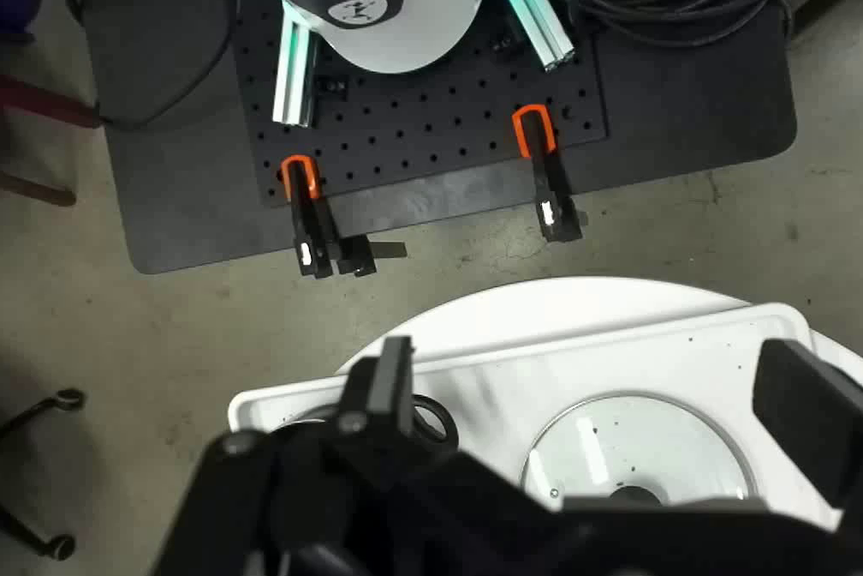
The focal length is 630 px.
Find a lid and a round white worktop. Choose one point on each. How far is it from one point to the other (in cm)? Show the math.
Lid: at (642, 445), depth ≈ 68.3 cm
Round white worktop: at (547, 308), depth ≈ 69.2 cm
Difference across the image ≈ 18.0 cm
Depth difference = 69.2 − 68.3 = 0.9 cm
Total distance = √(difference across the image² + depth difference²) = √(18.0² + 0.9²) = 18.0 cm
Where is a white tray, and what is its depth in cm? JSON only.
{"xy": [703, 347], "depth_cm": 65.7}
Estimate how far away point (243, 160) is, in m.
0.603
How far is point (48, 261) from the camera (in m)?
1.728
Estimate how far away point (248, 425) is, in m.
0.779
